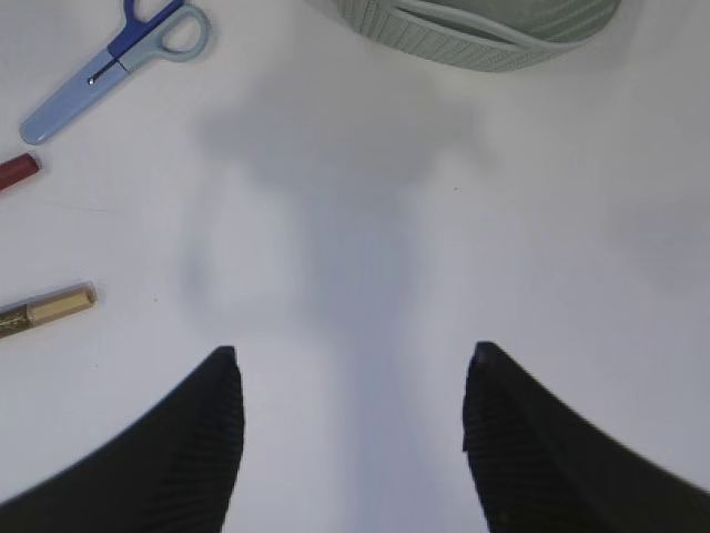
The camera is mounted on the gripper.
- Measure how far the blue scissors handle seen at (137, 28) is from the gripper's fingertips. [inches]
- It's 10.8 inches.
- How much approach distance remains between the fingertips and the pen holder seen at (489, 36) (inches)?
- 7.0 inches forward.
- Should the end effector go left or right so it's aligned with the pen holder?
- Right for the pen holder.
- My hand camera: how far up or down to the pen holder from my aim (inches)?
- Offset is 2.2 inches up.
